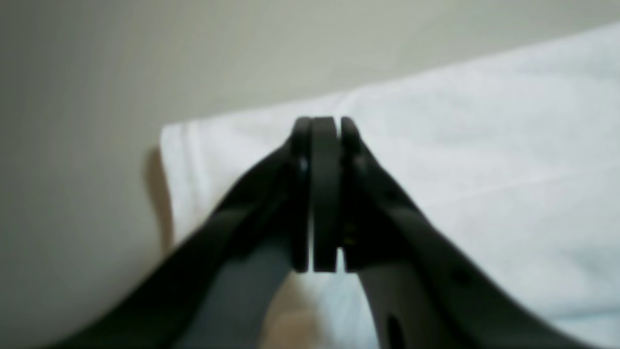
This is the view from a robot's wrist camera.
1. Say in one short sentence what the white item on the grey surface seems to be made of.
It seems to be made of soft fabric.
2. How far off is the surface at column 514, row 269 from the spot at column 557, row 148 in inches?
I'd say 2.3in.
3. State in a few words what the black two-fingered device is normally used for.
Grasping and holding objects
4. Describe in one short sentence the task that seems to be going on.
A gripper seems to be handling a piece of white cloth, perhaps to fold or straighten it.
